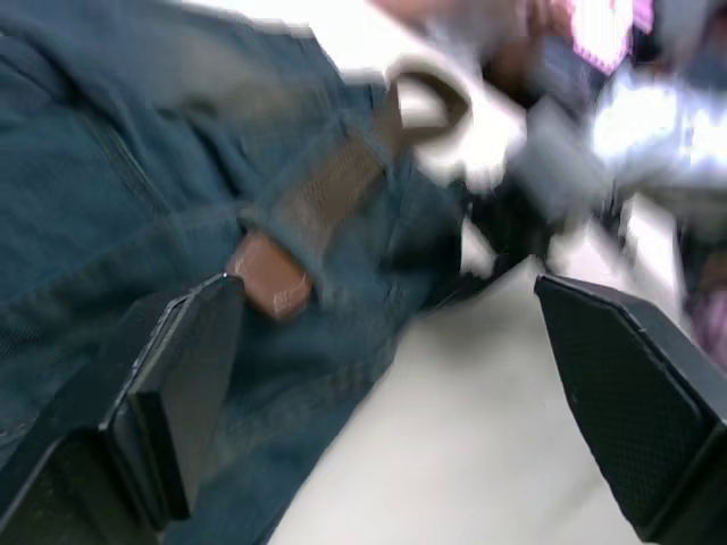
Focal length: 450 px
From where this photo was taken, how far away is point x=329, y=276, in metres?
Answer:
0.245 metres.
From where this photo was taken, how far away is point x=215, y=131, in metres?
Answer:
0.277 metres.
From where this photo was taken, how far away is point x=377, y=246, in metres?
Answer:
0.279 metres.
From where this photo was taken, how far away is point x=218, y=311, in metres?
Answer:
0.082 metres.
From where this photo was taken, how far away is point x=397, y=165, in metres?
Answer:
0.330 metres.
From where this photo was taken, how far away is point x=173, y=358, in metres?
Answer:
0.062 metres.
